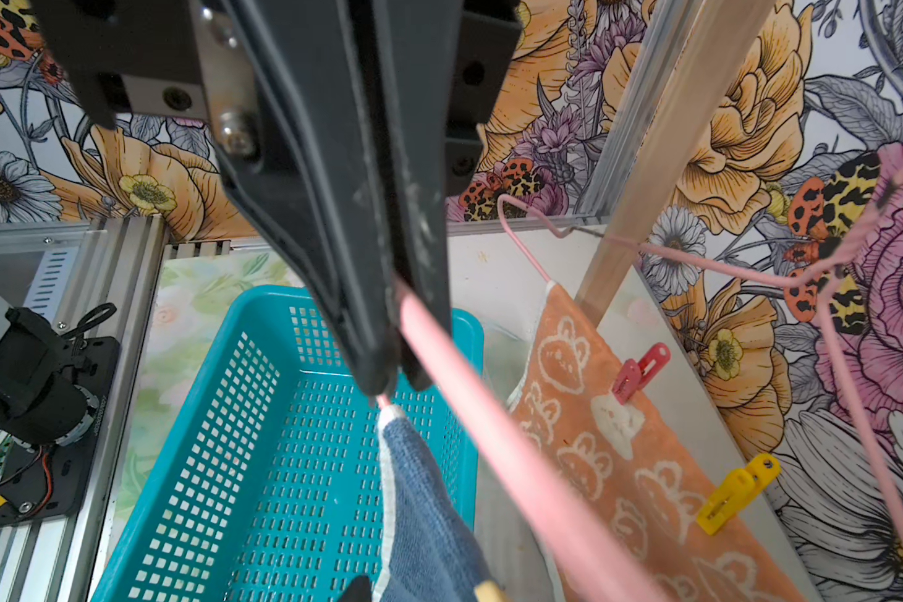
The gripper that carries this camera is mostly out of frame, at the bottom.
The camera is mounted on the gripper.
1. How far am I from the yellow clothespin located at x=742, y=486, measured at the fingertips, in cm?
Distance is 17.7 centimeters.
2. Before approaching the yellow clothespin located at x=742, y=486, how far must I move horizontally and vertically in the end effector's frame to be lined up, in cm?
You'd move 13.3 centimeters right and 6.3 centimeters down.
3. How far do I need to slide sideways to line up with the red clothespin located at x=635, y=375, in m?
Estimate: 0.096 meters right.
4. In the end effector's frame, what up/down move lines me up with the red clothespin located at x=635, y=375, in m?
The gripper should go 0.040 meters down.
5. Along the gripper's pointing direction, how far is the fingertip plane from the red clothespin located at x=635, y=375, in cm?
I'd say 16.4 centimeters.
